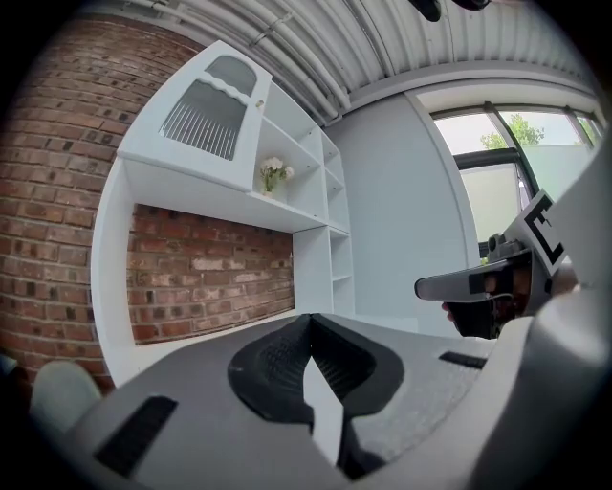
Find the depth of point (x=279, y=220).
~22.7 in
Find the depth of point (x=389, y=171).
~39.6 in
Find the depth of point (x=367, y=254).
~42.1 in
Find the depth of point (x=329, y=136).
~54.7 in
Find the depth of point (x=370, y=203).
~42.7 in
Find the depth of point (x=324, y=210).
~25.8 in
